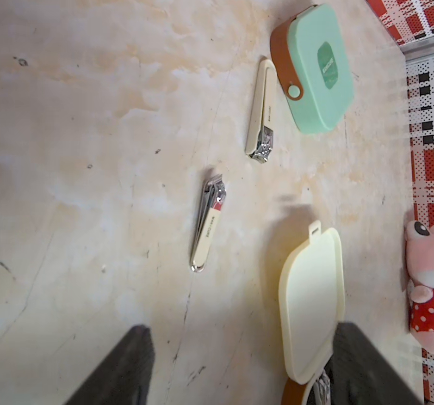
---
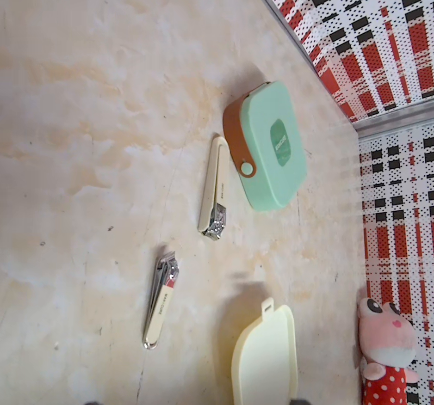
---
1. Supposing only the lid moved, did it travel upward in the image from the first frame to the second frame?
no
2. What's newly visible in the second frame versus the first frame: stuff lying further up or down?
up
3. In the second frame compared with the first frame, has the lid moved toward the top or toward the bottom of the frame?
toward the bottom
